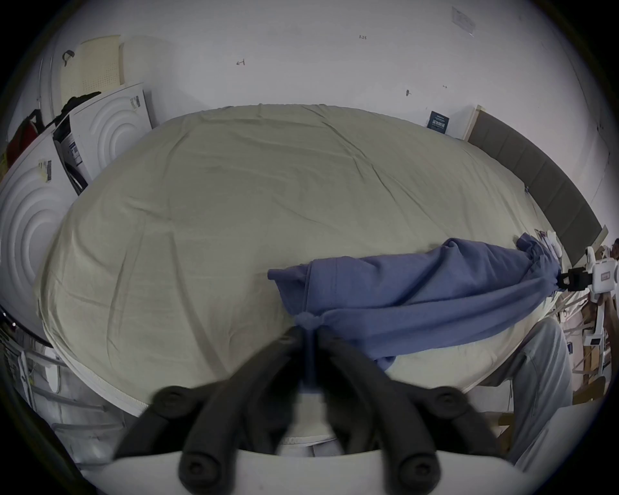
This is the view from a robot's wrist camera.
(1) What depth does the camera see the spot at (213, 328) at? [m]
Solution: About 0.137 m.
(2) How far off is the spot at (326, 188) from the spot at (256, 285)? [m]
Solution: Straight line: 0.172 m.
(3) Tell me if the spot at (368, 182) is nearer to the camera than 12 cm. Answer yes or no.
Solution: no
